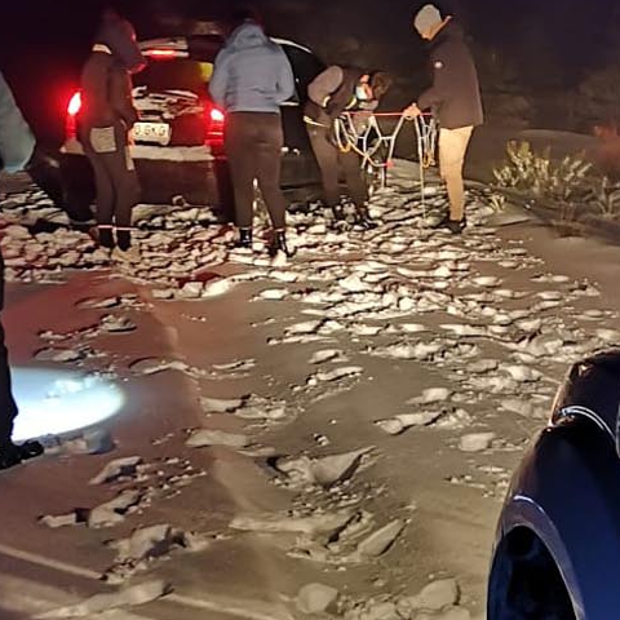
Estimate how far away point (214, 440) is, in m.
6.188
